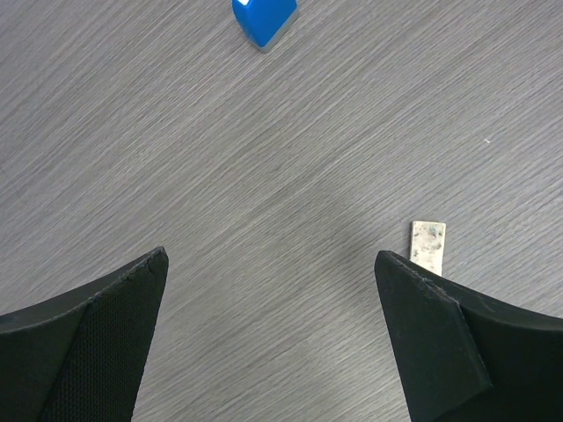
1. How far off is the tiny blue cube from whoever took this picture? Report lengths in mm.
246
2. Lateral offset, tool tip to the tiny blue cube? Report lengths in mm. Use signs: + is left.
7
